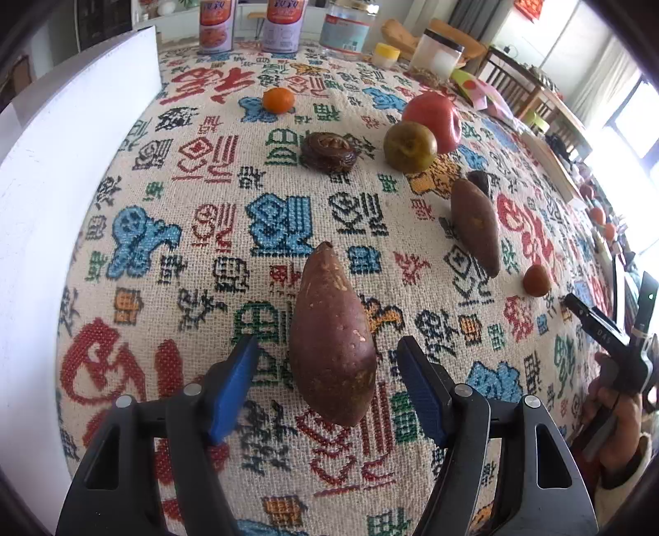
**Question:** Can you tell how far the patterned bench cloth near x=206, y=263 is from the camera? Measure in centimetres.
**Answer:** Somewhere near 14.0 cm.

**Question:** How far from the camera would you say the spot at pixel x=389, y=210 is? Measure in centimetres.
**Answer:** 18.7 cm or so.

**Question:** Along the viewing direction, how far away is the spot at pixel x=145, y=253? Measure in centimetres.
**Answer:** Looks like 13.3 cm.

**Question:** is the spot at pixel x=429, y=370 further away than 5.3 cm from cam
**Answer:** yes

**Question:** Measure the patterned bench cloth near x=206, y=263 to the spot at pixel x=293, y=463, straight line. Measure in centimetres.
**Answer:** My estimate is 12.3 cm.

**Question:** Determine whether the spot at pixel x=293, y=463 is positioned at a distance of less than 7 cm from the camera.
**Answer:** no

